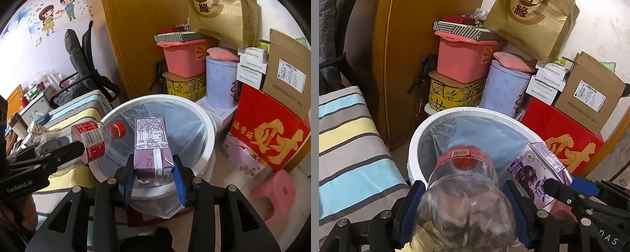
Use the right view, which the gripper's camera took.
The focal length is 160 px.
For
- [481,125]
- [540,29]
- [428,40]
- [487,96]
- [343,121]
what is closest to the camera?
[343,121]

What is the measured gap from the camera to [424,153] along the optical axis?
249 millimetres

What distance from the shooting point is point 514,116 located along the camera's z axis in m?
0.73

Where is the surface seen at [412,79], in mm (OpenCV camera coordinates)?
(-270, -210, 637)

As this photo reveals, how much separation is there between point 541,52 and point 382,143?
55.4cm

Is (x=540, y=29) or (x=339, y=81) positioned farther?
(x=540, y=29)

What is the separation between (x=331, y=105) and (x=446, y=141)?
0.26 m

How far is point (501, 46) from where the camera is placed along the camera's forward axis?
72.6cm

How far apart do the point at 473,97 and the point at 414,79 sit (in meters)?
0.30

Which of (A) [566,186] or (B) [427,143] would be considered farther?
(B) [427,143]

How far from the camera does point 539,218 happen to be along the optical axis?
0.07 m

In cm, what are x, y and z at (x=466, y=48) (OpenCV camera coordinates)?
(-2.7, -29.9, 55.8)

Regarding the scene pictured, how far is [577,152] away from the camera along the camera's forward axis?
605 mm

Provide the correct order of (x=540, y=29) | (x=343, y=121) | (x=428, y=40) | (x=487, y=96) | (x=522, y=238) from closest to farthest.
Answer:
(x=522, y=238), (x=343, y=121), (x=540, y=29), (x=428, y=40), (x=487, y=96)

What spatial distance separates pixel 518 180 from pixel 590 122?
0.56 m

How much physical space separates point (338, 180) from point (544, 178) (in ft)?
0.80

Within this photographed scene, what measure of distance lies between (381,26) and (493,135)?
515mm

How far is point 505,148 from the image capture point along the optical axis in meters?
0.33

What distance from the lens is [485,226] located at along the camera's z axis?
71 millimetres

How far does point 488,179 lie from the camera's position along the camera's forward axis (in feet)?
0.35

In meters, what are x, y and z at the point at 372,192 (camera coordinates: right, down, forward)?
(-0.113, 0.072, 0.137)

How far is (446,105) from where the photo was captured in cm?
70.5

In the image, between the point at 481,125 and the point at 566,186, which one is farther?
the point at 481,125
